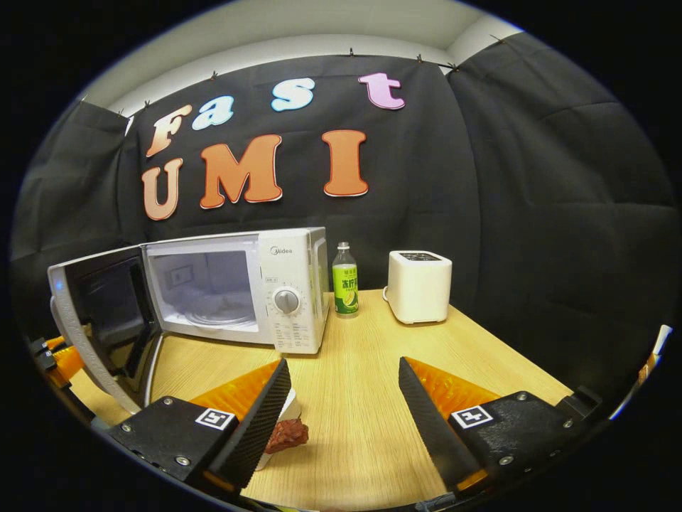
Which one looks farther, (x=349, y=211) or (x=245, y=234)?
(x=349, y=211)

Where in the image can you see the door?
(99, 320)

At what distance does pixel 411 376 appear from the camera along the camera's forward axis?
0.113 meters

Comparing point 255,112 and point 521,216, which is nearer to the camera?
point 521,216

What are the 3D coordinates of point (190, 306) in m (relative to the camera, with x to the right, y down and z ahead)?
(-0.427, 0.157, 0.521)

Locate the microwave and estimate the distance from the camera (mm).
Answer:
[234, 288], 588 mm

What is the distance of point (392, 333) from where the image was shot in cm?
46.0

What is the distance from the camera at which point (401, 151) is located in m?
0.732

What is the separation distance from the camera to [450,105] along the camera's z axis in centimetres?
69.4

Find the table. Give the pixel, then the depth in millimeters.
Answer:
[355, 370], 336 millimeters

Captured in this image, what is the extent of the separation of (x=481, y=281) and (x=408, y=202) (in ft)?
1.493

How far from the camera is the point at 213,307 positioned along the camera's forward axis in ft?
1.737

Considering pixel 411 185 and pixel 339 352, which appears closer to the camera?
pixel 339 352

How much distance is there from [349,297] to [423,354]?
0.838 feet

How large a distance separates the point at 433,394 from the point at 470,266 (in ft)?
2.755

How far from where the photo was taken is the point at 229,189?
2.417ft

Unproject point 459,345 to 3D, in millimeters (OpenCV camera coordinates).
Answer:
(231, 198, 363)

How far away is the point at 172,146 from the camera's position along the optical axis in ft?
2.303

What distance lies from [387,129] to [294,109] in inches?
14.69

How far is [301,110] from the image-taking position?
69.5 cm
